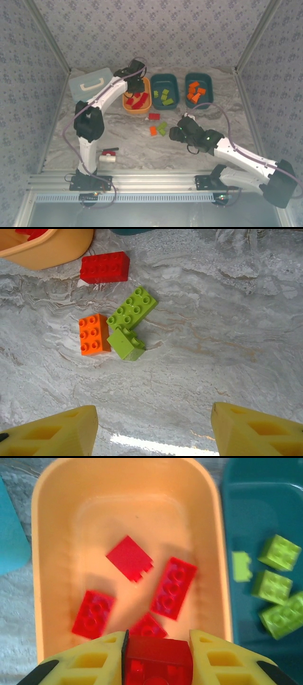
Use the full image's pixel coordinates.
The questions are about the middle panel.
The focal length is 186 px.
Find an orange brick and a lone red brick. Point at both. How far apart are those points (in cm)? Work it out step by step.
Orange brick: pixel (93, 334), depth ≈ 22.6 cm
Lone red brick: pixel (105, 267), depth ≈ 23.2 cm
Gap in the image plane ≈ 8.6 cm
Depth gap = 23.2 - 22.6 = 0.6 cm
Straight-line distance = √(gap in the image plane² + depth gap²) = √(8.6² + 0.6²) = 8.6 cm
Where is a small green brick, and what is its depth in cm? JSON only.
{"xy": [126, 344], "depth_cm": 19.7}
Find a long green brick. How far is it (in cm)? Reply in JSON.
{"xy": [133, 313], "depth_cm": 22.3}
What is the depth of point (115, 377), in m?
0.231
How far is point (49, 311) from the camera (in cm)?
28.6
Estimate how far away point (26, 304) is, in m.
0.306
